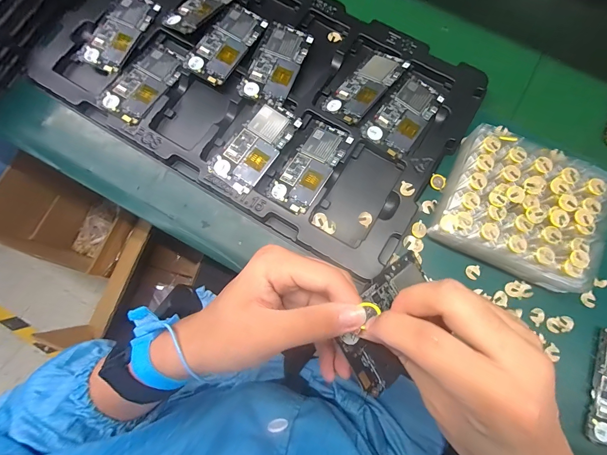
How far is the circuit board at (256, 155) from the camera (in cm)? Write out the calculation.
Endpoints: (280, 110), (224, 184)
Real span ~ 12.0 cm
Apparent span = sqrt((280 - 224)**2 + (184 - 110)**2) = 93 px
Focal length ~ 310 px
Depth = focal length * real span / apparent span = 310 * 12.0 / 93 = 40.0 cm
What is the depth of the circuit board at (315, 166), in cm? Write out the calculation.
Endpoints: (335, 126), (282, 206)
Real span ~ 12.4 cm
Apparent span = sqrt((335 - 282)**2 + (206 - 126)**2) = 96 px
Depth = focal length * real span / apparent span = 310 * 12.4 / 96 = 40.0 cm
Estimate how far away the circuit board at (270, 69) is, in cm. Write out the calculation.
Endpoints: (287, 25), (252, 99)
Real span ~ 11.4 cm
Apparent span = sqrt((287 - 252)**2 + (99 - 25)**2) = 82 px
Depth = focal length * real span / apparent span = 310 * 11.4 / 82 = 43.1 cm
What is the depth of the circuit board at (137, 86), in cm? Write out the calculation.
Endpoints: (178, 44), (113, 115)
Real span ~ 13.3 cm
Apparent span = sqrt((178 - 113)**2 + (115 - 44)**2) = 96 px
Depth = focal length * real span / apparent span = 310 * 13.3 / 96 = 42.9 cm
